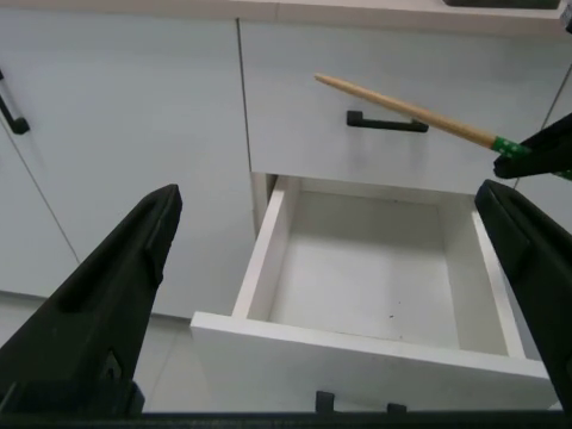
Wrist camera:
- Estimate how far the point at (448,331) lies from the point at (262,151) in the physical scene. Roughly is fine. Answer in a sentence.
- The direct distance between the point at (262,151) and the point at (448,331) works out to 39 cm.
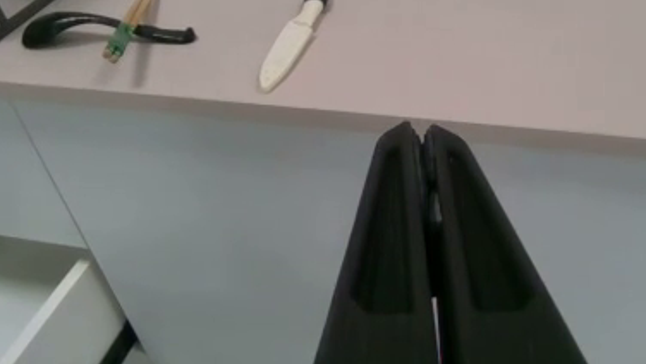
- Estimate how far the point at (153,361) lies from the point at (530,136) in the physical scene. Roughly is fine. Answer in a sentence.
- The direct distance between the point at (530,136) and the point at (153,361) works out to 68 cm.
